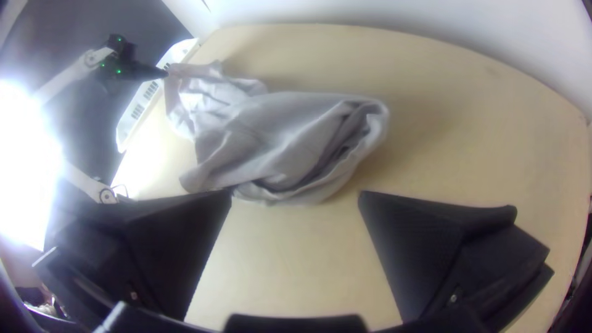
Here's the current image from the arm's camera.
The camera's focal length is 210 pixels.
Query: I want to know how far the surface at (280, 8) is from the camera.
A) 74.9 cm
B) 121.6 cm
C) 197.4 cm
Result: A
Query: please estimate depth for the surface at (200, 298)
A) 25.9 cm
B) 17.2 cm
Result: A
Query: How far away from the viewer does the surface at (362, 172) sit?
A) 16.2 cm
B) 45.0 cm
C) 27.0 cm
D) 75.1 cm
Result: C
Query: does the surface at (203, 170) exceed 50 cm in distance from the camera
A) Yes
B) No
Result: B
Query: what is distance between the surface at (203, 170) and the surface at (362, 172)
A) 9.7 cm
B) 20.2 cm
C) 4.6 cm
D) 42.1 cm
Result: B
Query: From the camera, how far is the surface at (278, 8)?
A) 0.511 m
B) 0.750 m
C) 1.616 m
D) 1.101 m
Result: B
